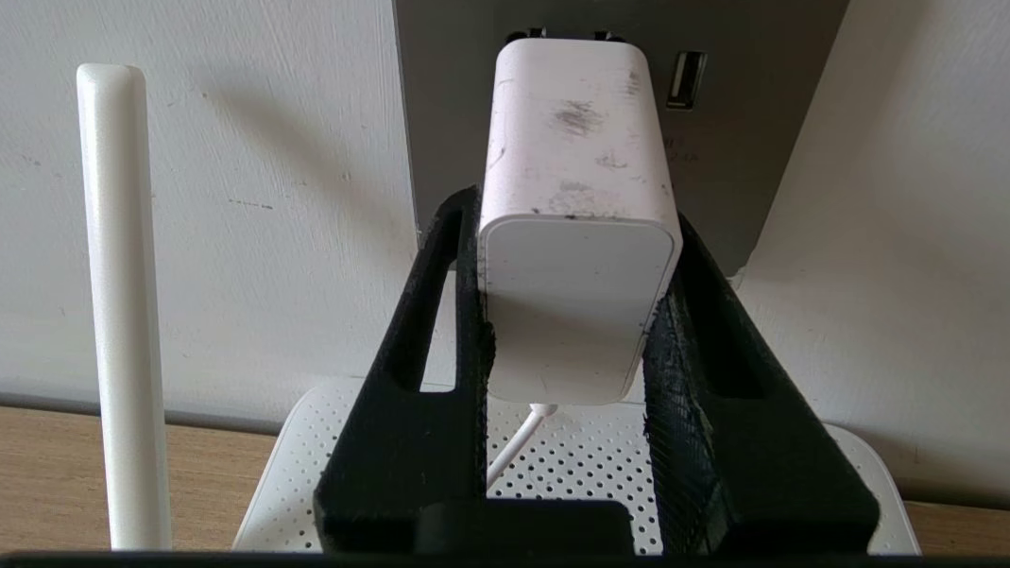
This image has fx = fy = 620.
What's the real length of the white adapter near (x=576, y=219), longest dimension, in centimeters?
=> 7.2 centimeters
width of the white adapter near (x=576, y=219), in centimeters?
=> 2.9 centimeters
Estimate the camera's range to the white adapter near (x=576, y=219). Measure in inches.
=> 3.6 inches
